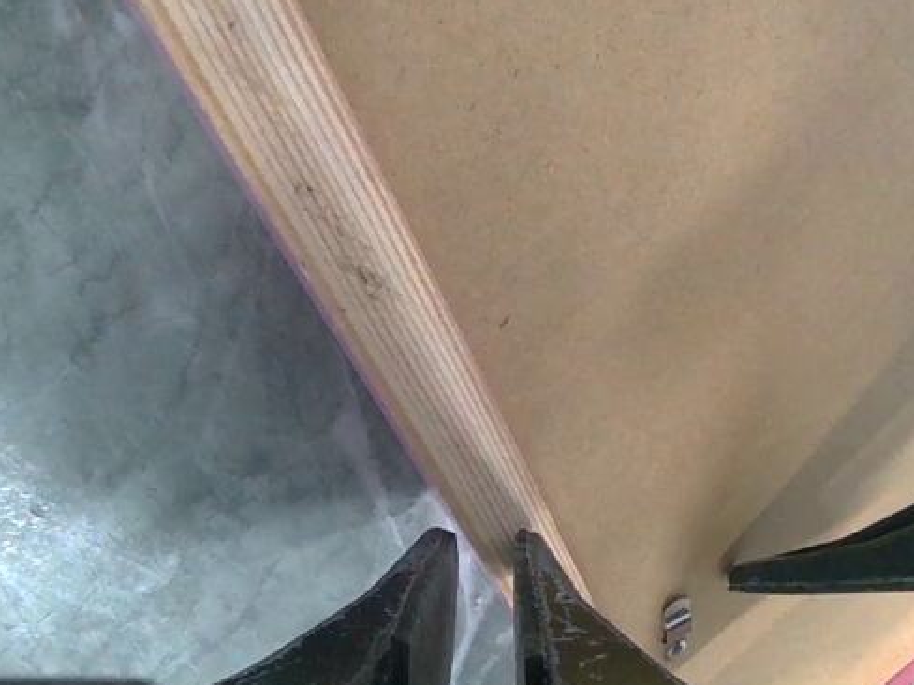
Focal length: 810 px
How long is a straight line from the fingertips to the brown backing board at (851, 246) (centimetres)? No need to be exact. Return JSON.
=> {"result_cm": 10}
